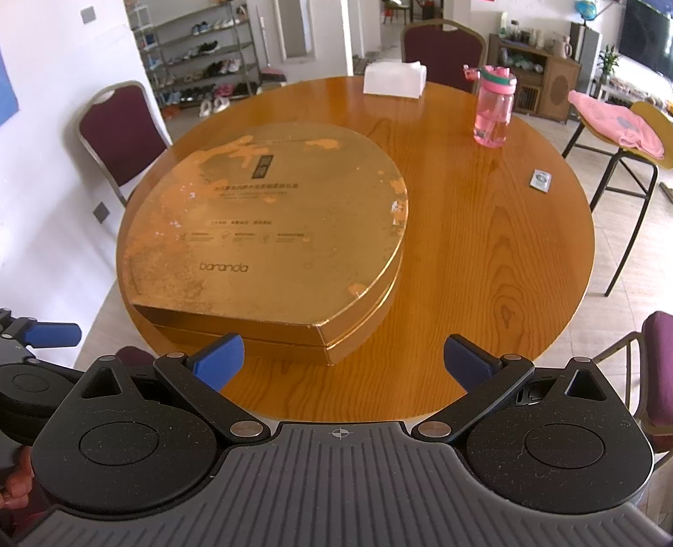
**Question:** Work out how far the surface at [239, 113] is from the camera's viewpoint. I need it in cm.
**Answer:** 80.3 centimeters

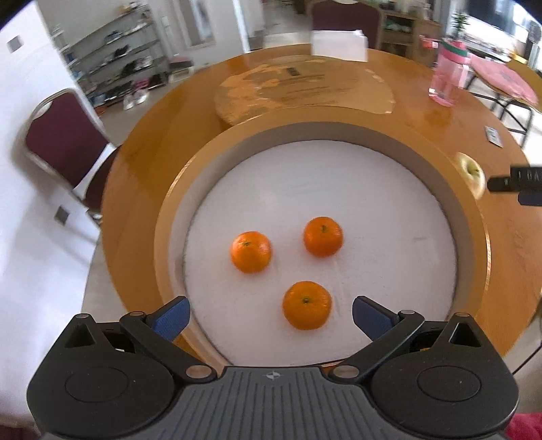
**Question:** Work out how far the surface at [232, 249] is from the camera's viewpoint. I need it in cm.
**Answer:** 27.2 centimeters

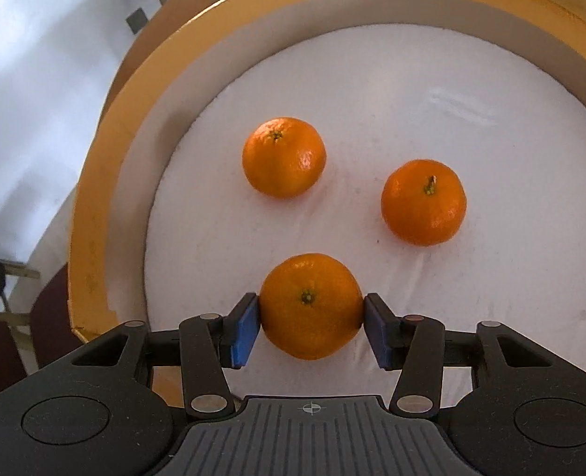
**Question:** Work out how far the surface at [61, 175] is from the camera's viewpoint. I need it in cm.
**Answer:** 120.8 centimeters

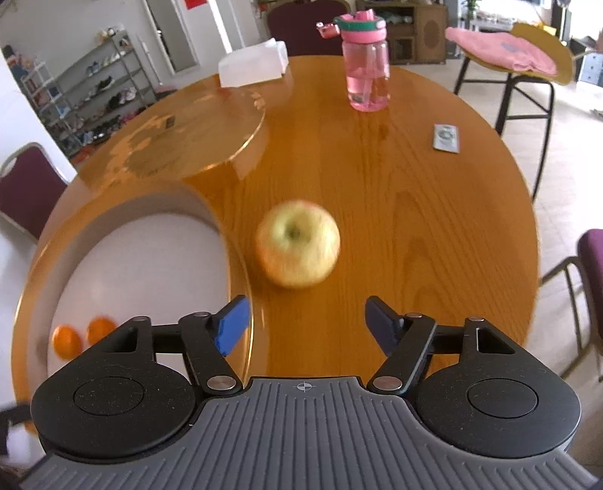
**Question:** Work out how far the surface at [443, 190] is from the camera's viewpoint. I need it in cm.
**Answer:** 32.8 centimeters

